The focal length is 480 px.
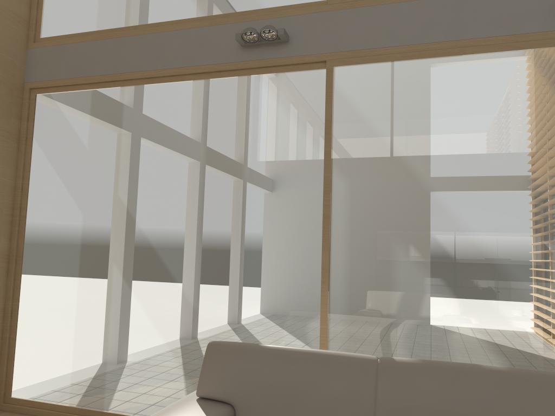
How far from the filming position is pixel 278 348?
7.88ft

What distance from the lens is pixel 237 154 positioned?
346cm

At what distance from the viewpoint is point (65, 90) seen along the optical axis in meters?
4.00

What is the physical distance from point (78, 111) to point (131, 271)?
1407mm

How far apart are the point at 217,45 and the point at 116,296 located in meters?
2.04

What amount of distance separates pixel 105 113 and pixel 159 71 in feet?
1.85

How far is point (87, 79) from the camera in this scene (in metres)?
3.91

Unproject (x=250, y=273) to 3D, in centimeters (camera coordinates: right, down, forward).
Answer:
(-19, 46, 334)

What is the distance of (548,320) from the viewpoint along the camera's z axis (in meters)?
2.74

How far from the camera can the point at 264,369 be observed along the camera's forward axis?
2343mm

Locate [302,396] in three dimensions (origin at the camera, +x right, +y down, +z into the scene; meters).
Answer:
(0.11, 0.88, 2.24)

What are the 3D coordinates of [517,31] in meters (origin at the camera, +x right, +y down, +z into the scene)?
(1.47, -1.09, 2.95)

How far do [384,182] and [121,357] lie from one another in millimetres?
2301

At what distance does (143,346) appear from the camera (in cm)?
354

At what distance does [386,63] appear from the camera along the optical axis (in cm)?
318

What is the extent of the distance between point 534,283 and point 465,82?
1.29m

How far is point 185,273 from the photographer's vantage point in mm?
3496

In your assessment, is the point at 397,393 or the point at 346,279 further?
the point at 346,279

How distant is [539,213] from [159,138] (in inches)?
104

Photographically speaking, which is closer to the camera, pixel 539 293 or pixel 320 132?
pixel 539 293

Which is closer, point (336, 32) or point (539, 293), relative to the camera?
point (539, 293)

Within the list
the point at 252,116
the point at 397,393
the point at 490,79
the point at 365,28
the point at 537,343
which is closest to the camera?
the point at 397,393

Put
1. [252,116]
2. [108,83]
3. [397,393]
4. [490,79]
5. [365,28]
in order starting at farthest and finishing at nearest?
[108,83] > [252,116] > [365,28] > [490,79] > [397,393]
